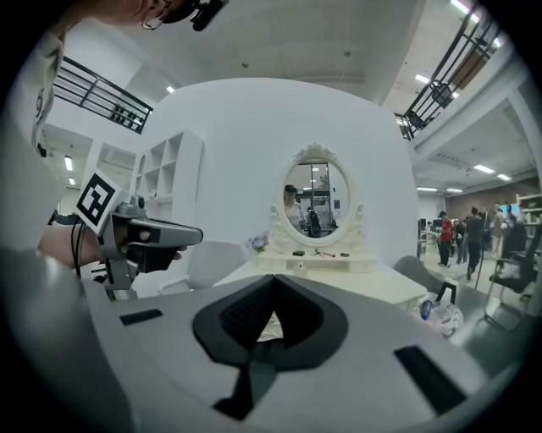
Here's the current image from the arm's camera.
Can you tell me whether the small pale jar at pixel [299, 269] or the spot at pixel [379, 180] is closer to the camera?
the small pale jar at pixel [299, 269]
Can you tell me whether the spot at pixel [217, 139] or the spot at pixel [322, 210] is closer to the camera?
the spot at pixel [322, 210]
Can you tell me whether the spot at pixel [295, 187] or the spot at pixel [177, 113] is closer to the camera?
the spot at pixel [295, 187]
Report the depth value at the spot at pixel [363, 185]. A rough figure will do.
76 cm
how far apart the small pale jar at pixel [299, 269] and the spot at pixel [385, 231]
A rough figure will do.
67 cm
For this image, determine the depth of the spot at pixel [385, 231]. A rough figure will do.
71 cm
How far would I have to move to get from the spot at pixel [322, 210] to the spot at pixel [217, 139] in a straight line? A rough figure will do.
120 cm
